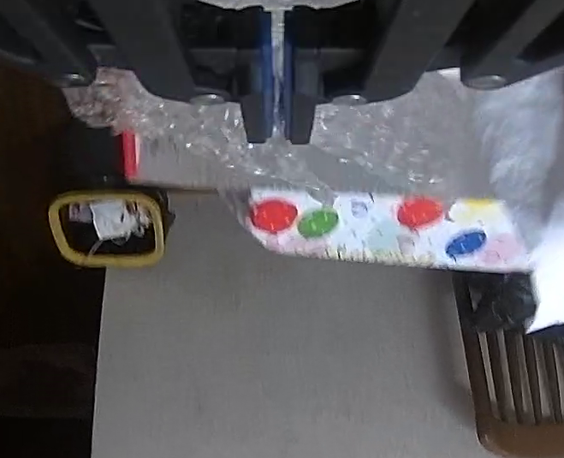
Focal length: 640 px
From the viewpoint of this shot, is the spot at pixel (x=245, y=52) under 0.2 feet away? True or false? false
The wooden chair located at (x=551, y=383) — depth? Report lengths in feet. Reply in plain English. Depth: 4.2 feet.
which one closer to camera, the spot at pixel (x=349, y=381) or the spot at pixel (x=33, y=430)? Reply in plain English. The spot at pixel (x=349, y=381), it seems.
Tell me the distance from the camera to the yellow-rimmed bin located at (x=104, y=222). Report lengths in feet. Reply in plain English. Looks like 4.3 feet.
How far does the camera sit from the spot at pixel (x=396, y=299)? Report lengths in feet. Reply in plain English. The camera is 4.6 feet from the spot at pixel (x=396, y=299).
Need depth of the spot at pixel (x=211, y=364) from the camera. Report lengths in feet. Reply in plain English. Close to 4.2 feet.
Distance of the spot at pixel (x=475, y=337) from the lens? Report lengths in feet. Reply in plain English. The camera is 4.0 feet from the spot at pixel (x=475, y=337).
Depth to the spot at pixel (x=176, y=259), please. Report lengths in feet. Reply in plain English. 4.7 feet or so.
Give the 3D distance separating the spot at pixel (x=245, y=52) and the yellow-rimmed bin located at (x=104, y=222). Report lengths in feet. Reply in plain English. I get 4.2 feet.
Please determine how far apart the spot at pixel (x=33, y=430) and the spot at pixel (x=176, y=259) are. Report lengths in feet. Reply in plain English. It's about 5.9 feet.
